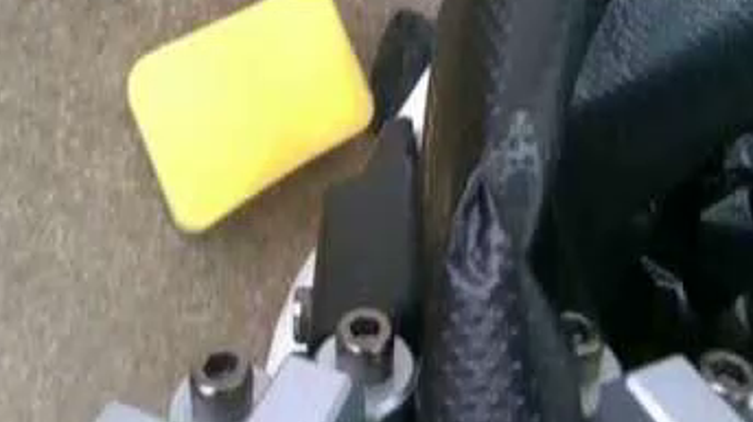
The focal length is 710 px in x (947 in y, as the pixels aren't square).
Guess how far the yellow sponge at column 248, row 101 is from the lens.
About 35.7 centimetres.
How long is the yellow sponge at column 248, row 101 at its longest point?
About 11.5 centimetres.
